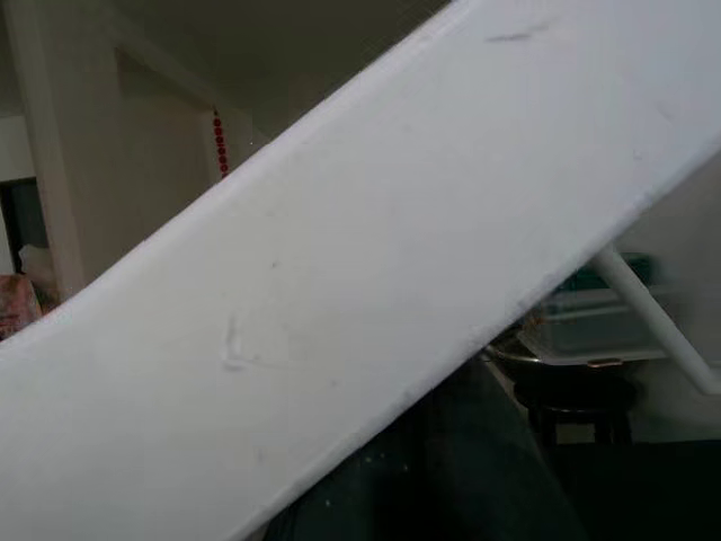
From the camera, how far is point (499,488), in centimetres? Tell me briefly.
Measured from the camera, point (499,488) is 7.4 centimeters away.
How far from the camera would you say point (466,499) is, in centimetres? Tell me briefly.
Looking through the camera, point (466,499) is about 7.3 centimeters away.
